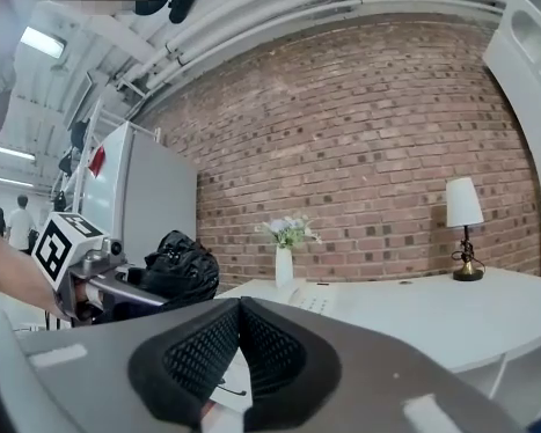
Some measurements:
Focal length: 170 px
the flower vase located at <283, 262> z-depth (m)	0.733
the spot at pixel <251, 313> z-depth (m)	0.092
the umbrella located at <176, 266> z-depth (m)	0.150
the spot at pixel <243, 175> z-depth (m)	1.053
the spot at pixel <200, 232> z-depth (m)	1.128
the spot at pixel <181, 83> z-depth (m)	1.441
